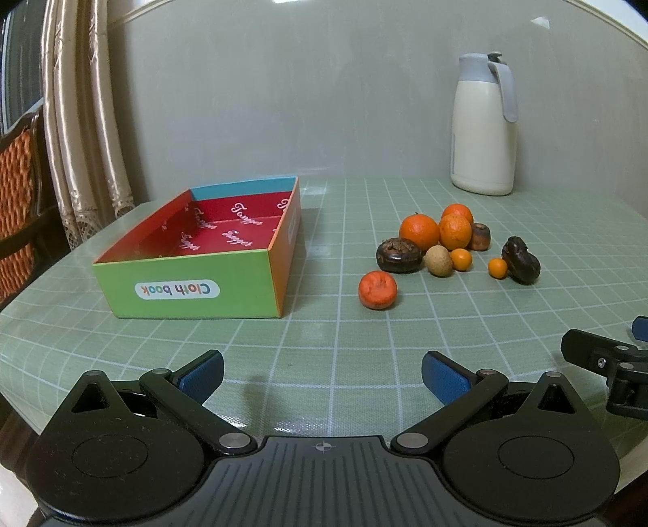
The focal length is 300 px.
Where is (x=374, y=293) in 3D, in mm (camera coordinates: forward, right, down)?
(220, 37, 10)

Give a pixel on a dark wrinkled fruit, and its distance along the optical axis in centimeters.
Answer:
(397, 255), 26.3 centimeters

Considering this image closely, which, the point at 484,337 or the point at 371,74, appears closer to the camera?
the point at 484,337

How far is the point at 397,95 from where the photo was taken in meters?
0.515

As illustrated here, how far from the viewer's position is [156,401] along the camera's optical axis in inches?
2.91

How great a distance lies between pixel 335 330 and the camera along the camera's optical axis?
210 mm

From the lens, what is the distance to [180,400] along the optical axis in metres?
0.075

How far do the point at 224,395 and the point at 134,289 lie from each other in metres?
0.123

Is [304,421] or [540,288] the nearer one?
[304,421]

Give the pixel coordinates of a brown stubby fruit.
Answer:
(481, 236)

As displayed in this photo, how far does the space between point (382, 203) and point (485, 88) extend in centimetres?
27.8

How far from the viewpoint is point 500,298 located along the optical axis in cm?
22.3

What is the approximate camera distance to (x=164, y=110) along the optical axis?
0.569 m

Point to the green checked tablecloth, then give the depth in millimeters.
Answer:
[324, 337], 203 millimeters

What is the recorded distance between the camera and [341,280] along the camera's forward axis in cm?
26.8

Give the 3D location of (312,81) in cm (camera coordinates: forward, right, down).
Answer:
(52.1, -2.0, -40.1)

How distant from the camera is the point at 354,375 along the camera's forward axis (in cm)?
17.1

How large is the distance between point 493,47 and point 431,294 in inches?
23.39

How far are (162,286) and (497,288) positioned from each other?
0.909 feet

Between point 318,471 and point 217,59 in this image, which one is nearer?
point 318,471

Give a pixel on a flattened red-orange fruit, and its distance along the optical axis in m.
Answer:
(377,289), 0.221 m
